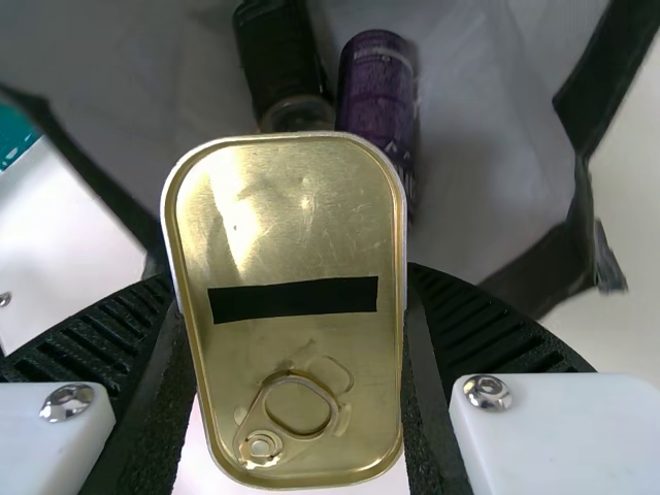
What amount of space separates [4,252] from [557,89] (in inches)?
20.59

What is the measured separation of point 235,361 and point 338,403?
2.9 centimetres

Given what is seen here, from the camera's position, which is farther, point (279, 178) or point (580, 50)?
point (580, 50)

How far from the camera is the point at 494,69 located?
0.323m

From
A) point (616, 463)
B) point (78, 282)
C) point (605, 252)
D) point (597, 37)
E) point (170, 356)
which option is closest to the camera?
point (616, 463)

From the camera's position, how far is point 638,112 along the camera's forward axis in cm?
28.1

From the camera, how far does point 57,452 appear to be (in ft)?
0.180

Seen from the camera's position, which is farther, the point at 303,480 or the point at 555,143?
the point at 555,143

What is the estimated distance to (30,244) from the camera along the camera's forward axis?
39.5 centimetres

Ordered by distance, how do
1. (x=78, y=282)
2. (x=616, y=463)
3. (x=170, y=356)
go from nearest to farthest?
(x=616, y=463) < (x=170, y=356) < (x=78, y=282)

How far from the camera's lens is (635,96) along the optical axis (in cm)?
28.5

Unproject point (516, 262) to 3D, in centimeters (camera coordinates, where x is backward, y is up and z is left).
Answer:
(-26.9, -1.0, -12.4)

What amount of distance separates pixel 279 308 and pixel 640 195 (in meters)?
0.276

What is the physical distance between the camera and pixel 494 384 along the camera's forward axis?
0.065 m

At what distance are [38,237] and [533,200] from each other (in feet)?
1.460

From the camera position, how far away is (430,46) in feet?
1.136

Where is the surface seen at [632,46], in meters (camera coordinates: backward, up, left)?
(-0.288, 0.143, -0.216)

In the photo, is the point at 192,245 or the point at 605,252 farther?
the point at 605,252

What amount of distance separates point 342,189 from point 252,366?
0.050 meters

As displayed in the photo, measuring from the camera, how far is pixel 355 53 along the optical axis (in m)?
0.281

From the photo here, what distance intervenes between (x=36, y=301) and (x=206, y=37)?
0.286 metres

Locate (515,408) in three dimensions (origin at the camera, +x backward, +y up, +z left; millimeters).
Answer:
(-61, -24, -28)

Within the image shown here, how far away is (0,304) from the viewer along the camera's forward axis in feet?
1.245
